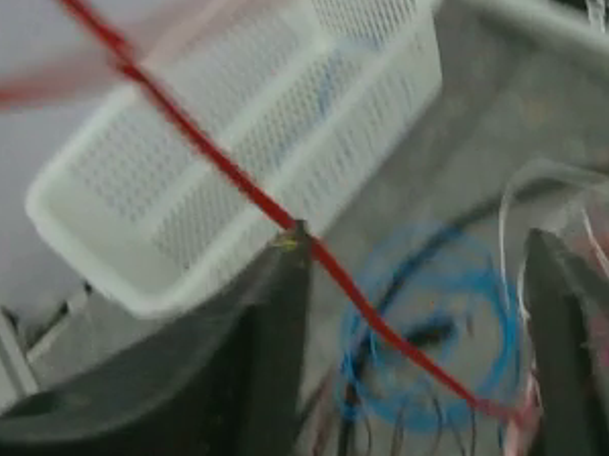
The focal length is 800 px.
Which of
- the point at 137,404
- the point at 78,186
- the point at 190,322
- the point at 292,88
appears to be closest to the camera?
the point at 137,404

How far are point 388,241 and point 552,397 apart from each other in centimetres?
51.1

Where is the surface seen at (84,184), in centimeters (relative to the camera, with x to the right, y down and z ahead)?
(-19.5, -4.2, 75.8)

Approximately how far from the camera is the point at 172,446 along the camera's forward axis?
73 millimetres

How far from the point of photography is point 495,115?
643mm

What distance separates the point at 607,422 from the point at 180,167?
2.403 ft

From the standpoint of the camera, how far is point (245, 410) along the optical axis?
0.324 ft

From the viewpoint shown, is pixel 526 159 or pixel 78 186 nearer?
pixel 526 159

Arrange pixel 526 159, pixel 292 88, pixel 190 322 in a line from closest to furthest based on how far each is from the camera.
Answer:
pixel 190 322 → pixel 526 159 → pixel 292 88

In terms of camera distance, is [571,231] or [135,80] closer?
[571,231]

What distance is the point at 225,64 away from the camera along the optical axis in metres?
0.792

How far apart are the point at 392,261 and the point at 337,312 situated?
0.185 feet

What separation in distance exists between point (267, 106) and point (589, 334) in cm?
73.0

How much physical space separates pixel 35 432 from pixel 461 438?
1.537 ft

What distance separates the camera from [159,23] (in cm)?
79.1

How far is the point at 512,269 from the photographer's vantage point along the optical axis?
0.553m

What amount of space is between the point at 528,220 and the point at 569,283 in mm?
475

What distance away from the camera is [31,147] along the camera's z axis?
788 mm

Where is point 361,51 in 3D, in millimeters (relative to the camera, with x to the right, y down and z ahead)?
(56, -174, 774)

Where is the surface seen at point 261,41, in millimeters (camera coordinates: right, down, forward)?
(-42, -188, 803)

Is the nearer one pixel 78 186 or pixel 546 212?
pixel 546 212

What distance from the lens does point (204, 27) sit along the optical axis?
77.4 centimetres

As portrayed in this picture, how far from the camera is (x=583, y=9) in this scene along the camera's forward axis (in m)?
0.540
